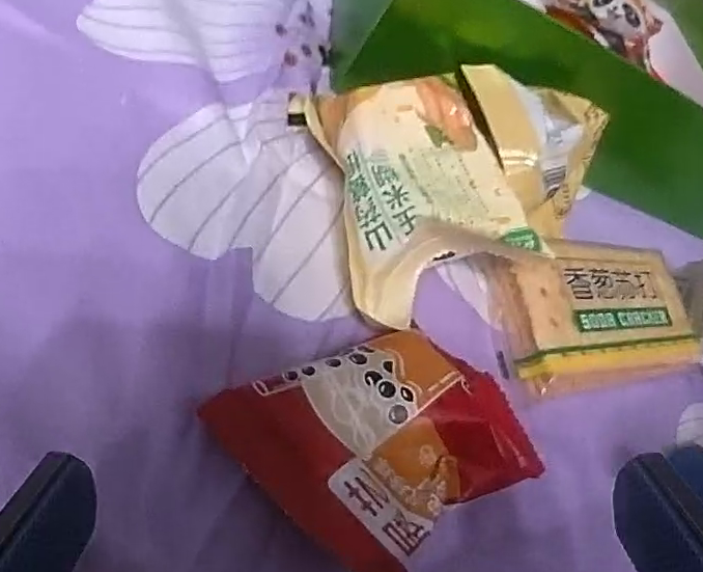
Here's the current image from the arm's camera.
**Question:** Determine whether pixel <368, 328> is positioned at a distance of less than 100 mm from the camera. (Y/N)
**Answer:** N.

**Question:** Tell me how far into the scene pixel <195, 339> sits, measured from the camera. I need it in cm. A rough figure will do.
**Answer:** 16 cm.

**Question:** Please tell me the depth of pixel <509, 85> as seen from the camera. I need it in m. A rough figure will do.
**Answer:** 0.22 m.

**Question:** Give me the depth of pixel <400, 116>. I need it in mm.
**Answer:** 196 mm.

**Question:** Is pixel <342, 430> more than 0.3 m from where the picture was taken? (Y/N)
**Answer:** N.

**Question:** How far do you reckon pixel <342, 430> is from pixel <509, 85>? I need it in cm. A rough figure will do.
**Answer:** 14 cm.

